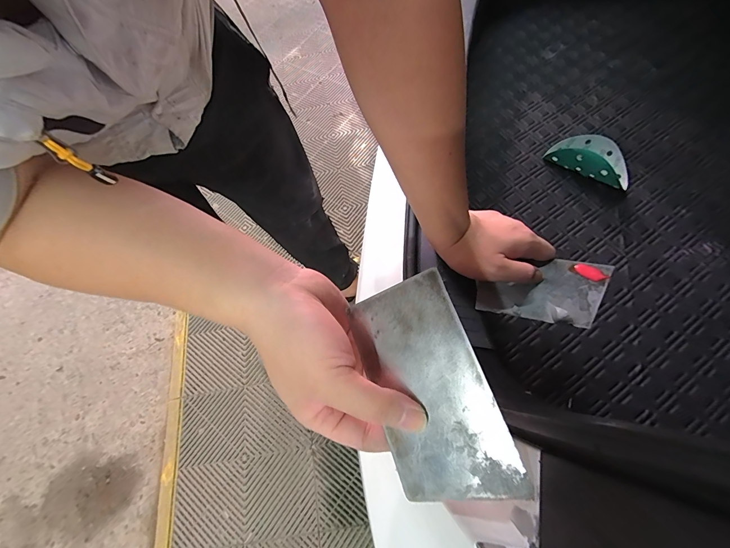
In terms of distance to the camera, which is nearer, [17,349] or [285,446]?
[285,446]

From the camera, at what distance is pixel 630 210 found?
547 millimetres

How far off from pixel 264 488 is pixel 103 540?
471mm

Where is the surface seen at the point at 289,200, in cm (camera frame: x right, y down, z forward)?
(-15.4, -15.1, 67.7)

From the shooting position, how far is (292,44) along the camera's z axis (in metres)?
1.72

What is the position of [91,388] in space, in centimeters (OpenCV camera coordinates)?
(-91.4, 38.2, 110.7)

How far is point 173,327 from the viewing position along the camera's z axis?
1.16m

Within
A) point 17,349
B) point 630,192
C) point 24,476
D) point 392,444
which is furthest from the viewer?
point 17,349

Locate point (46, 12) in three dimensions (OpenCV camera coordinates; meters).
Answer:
(-0.160, -0.131, 0.166)

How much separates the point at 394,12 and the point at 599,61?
0.72m

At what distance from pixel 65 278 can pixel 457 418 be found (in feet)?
0.98

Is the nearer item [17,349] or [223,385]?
[223,385]

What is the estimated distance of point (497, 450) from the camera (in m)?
0.19

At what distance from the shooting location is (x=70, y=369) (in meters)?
1.14

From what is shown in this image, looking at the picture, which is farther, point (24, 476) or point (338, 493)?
point (24, 476)

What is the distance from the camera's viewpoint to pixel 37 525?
954mm

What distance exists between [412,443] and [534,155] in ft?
1.97

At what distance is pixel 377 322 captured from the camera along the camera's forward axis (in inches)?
9.09

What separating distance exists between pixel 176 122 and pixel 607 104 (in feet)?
2.49

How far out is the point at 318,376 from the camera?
18.8 centimetres

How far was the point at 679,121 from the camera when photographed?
1.967 feet

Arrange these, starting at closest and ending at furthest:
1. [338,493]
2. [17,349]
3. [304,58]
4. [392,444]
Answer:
[392,444] < [338,493] < [17,349] < [304,58]

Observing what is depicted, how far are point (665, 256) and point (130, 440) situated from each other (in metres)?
1.41
